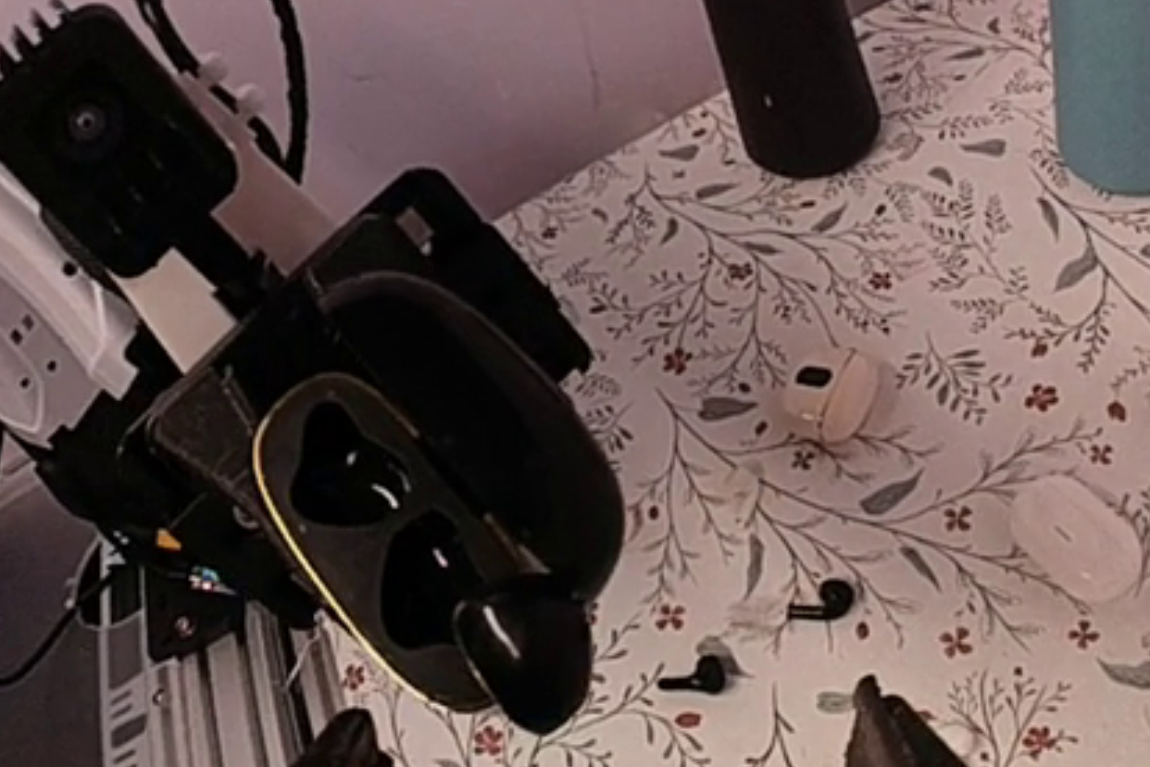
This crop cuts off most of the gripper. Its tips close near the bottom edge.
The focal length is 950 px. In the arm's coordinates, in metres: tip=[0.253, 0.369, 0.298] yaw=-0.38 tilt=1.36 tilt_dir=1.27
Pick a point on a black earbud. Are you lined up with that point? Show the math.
Black earbud: at (834, 604)
Spot straight below the gripper: below the image
Offset right in the image ≈ 0.006 m
Offset up in the image ≈ 0.170 m
Image right, in the arm's axes = (cos(yaw), sin(yaw)) = (cos(-0.38), sin(-0.38)) = (0.929, -0.371)
Image up, in the arm's axes = (-sin(yaw), cos(yaw)) = (0.371, 0.929)
Move = offset right × image right + offset up × image up = 0.006 × (0.929, -0.371) + 0.170 × (0.371, 0.929) = (0.069, 0.156) m
New position = tip + move = (0.253, 0.369) + (0.069, 0.156) = (0.322, 0.525) m
Length of the move = √(0.069² + 0.156²) = 0.171 m
Lined up (within 0.02 m)? 0.171 ≥ 0.02, so no
